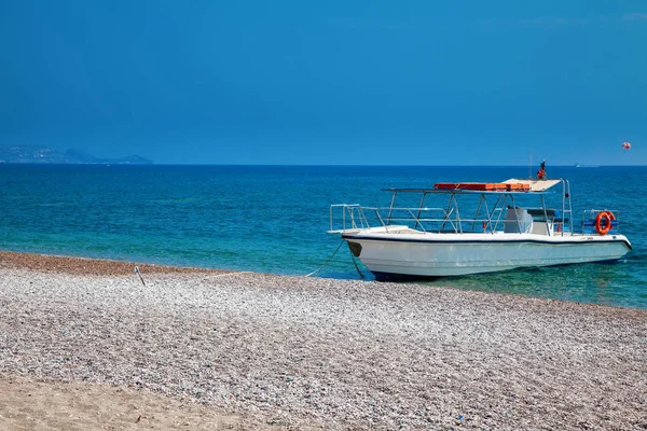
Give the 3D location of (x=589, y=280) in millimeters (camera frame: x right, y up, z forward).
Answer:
(8290, -2035, 23391)

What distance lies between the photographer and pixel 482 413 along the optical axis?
8344 millimetres

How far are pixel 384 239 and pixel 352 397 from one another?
13.0 meters

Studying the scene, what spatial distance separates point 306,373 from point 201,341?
2.27 m

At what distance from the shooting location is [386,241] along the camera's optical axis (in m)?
21.6

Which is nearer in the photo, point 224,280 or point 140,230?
point 224,280

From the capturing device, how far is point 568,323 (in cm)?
1442

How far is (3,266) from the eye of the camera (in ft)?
70.5

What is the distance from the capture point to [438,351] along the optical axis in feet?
36.7

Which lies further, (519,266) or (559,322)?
(519,266)

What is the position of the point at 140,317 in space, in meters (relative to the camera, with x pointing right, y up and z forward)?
(-3.12, -1.74, 12.80)

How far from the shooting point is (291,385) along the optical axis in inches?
357

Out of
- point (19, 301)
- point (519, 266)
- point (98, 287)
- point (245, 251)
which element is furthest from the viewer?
point (245, 251)

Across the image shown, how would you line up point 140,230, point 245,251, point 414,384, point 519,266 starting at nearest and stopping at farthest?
1. point 414,384
2. point 519,266
3. point 245,251
4. point 140,230

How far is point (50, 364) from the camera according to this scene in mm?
9523

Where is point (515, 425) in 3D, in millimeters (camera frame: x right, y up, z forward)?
(2053, -2237, 8000)

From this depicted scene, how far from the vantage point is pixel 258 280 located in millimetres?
19844

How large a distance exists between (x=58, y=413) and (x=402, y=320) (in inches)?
296

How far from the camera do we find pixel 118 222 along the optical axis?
140 ft

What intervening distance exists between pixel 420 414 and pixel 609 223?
68.5ft

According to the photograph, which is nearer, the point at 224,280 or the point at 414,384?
the point at 414,384

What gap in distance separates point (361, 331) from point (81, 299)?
5872 mm

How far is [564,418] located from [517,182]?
17532mm
